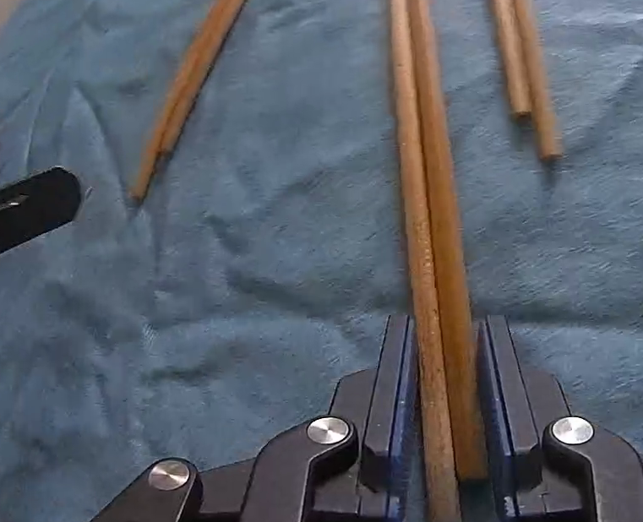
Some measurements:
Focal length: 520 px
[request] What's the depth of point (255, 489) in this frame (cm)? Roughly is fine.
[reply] That's 7 centimeters.
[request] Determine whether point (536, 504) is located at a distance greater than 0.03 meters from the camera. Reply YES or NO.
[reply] YES
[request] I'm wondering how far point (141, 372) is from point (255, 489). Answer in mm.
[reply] About 106 millimeters apart.
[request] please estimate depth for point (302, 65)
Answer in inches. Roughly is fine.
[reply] 7 inches.
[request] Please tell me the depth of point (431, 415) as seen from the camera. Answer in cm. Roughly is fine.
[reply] Maybe 12 centimeters.
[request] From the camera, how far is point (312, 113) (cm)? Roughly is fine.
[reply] About 18 centimeters.
